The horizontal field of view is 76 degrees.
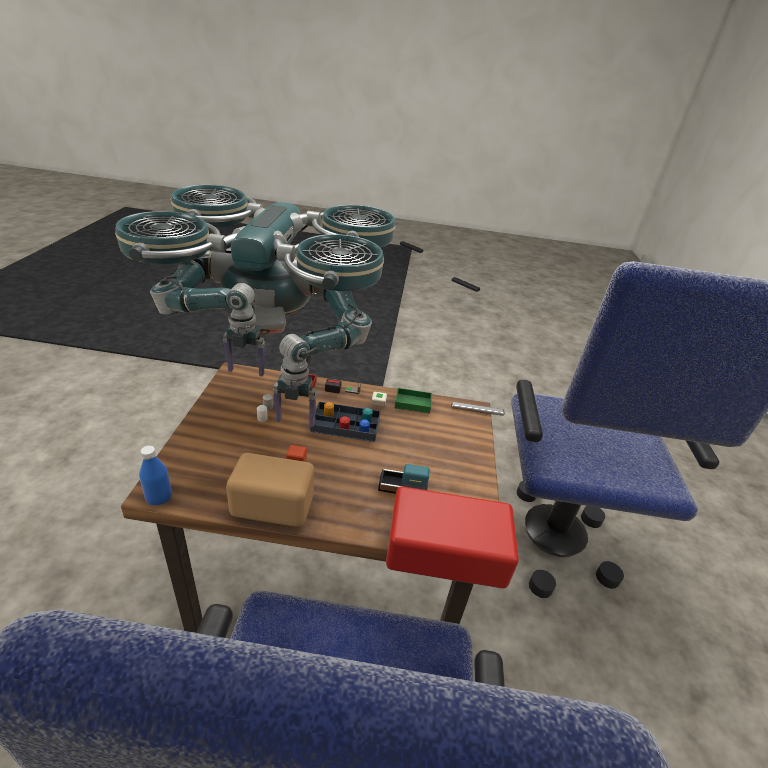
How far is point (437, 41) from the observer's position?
192.46 inches

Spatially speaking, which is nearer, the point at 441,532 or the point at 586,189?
the point at 441,532

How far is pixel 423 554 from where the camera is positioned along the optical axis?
1.140 metres

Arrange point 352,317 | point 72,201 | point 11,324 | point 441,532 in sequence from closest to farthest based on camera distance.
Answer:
1. point 441,532
2. point 352,317
3. point 11,324
4. point 72,201

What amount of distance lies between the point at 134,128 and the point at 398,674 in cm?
683.0

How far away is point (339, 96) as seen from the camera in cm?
526.5

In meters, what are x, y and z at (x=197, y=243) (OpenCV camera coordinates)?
(-0.511, -0.385, 1.351)

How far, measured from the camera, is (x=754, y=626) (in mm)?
2004

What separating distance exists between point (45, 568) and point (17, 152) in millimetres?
6289

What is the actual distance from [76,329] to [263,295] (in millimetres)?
2457

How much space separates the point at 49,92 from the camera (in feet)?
18.335

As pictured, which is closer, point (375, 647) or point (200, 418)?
point (375, 647)

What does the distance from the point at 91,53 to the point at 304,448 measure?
6168 mm

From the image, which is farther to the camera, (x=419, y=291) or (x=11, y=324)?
(x=419, y=291)

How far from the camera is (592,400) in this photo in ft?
4.731

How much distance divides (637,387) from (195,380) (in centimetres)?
242.0

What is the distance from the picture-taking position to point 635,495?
1691 mm

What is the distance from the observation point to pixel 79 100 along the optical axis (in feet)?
18.369

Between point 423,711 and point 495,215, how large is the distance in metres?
5.976

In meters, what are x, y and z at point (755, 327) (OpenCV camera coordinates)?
(0.948, -0.144, 1.258)

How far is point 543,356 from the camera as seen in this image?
3.600 m

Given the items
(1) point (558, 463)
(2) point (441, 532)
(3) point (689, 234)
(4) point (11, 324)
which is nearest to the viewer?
(2) point (441, 532)

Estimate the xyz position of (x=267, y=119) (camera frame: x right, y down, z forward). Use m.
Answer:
(-1.295, -2.939, 5.477)
